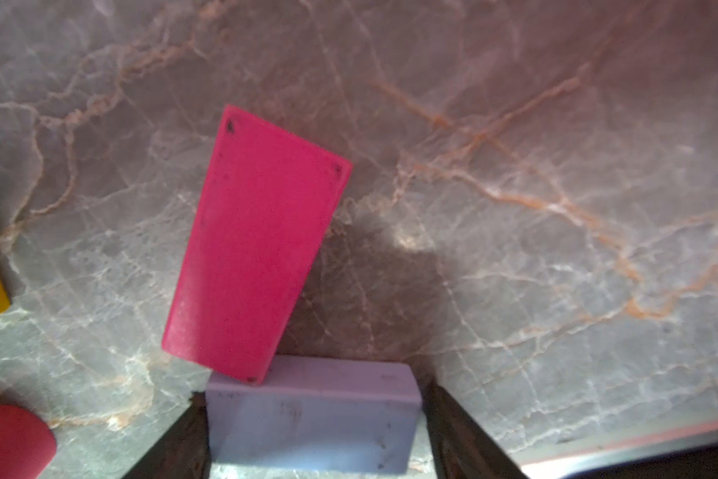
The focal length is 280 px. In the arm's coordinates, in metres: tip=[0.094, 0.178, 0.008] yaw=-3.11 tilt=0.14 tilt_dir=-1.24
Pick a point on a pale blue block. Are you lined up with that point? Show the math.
Pale blue block: pixel (309, 424)
Going straight down, the gripper lands at: (321, 407)
Offset right in the image ≈ -0.003 m
Offset up in the image ≈ 0.008 m (measured parallel to the ground, though from here the point appears below the landing spot)
Image right, in the arm's axes = (cos(yaw), sin(yaw)) = (cos(-3.11), sin(-3.11)) = (-1.000, -0.032)
Image up, in the arm's axes = (-sin(yaw), cos(yaw)) = (0.032, -1.000)
Move = offset right × image right + offset up × image up = -0.003 × (-1.000, -0.032) + 0.008 × (0.032, -1.000) = (0.003, -0.008) m
Goal = tip + move = (0.094, 0.178) + (0.003, -0.008) = (0.097, 0.170) m
Distance to move = √(0.003² + (-0.008)²) = 0.009 m
Lined up (within 0.02 m)? 0.009 < 0.02, so yes
